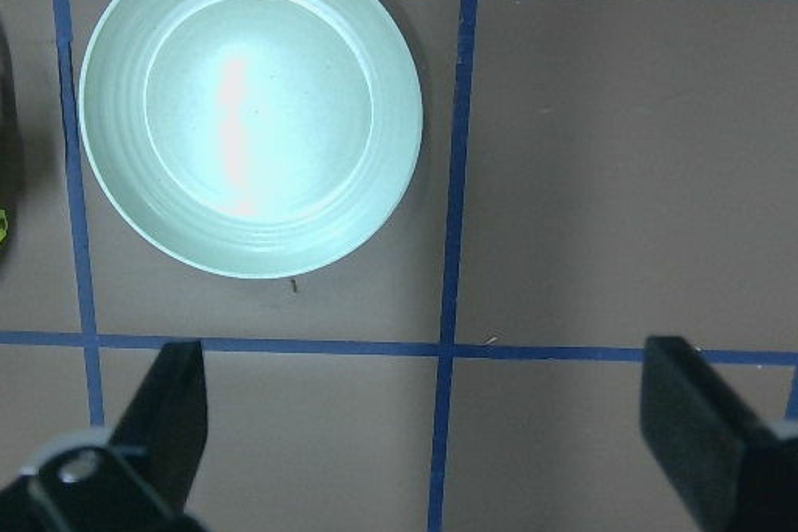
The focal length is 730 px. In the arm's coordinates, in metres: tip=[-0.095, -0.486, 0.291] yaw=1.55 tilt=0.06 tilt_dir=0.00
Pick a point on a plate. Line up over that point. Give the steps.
Plate: at (249, 101)
Where the gripper would land: (399, 120)
Error right in the picture ≈ -0.088 m
Error up in the picture ≈ 0.010 m
Picture right, in the arm's axes = (cos(yaw), sin(yaw)) = (cos(1.55), sin(1.55)) = (0.021, 1.000)
Picture up, in the arm's axes = (-sin(yaw), cos(yaw)) = (-1.000, 0.021)
Move = error right × picture right + error up × picture up = -0.088 × (0.021, 1.000) + 0.010 × (-1.000, 0.021) = (-0.012, -0.088) m
New position = tip + move = (-0.095, -0.486) + (-0.012, -0.088) = (-0.107, -0.574) m
Distance to move = √((-0.012)² + (-0.088)²) = 0.089 m
Lined up before moving (within 0.02 m)? 0.089 ≥ 0.02, so no
